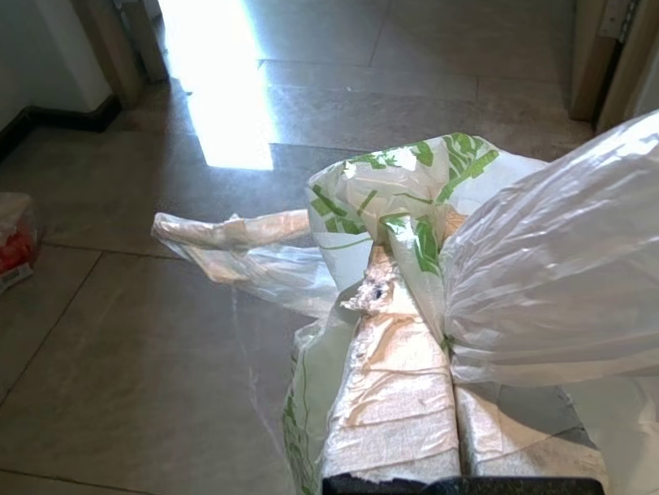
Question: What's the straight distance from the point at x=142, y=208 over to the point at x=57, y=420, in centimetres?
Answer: They're about 45.6 cm apart.

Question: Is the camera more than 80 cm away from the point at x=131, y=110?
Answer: yes

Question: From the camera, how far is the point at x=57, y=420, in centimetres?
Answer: Looks like 82.0 cm.

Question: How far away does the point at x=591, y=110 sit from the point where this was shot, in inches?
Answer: Close to 47.2 in.

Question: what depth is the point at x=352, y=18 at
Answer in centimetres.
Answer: Maybe 168.9 cm.

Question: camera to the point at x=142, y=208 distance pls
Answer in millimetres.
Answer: It's 1128 mm away.

